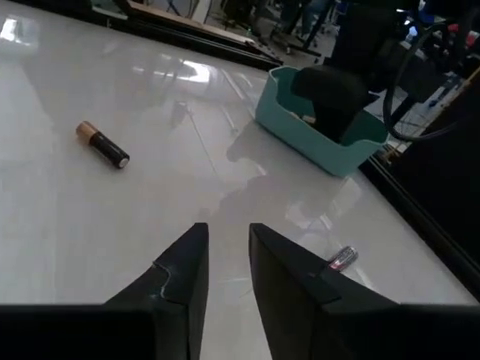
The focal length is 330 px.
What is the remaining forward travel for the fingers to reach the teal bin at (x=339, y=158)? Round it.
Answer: 0.25 metres
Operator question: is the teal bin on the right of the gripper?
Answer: yes
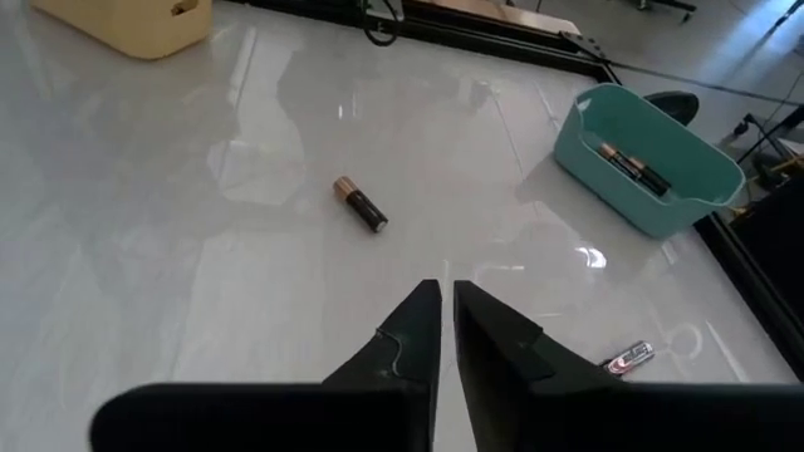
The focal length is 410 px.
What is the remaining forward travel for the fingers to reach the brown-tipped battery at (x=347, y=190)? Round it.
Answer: 0.19 metres
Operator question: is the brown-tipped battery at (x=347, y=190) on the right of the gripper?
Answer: no
